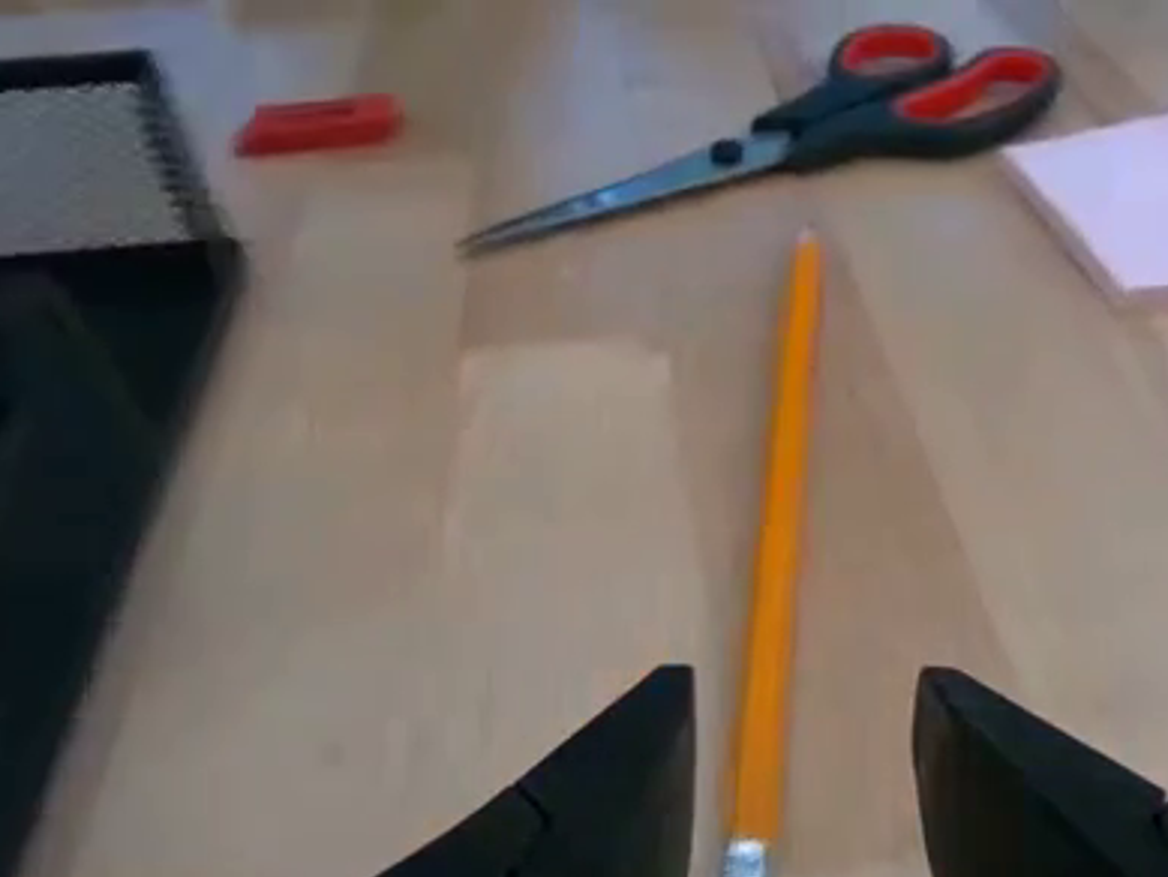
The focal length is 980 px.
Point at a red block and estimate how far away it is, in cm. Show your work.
Position in the image: (316, 124)
Endpoints: (239, 133), (404, 117)
Size in the image = √((404 − 239)² + (133 − 117)²) = 166 px
True size ≈ 4.8 cm
Distance from the camera = focal length × true size / size in the image = 980 × 4.8 / 166 = 28.3 cm
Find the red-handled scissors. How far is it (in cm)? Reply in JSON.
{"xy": [776, 118], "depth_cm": 28.1}
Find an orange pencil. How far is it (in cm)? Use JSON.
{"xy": [773, 599], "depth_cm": 16.5}
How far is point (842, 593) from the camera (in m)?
0.169
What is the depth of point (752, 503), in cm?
18.4
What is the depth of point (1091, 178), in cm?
25.9
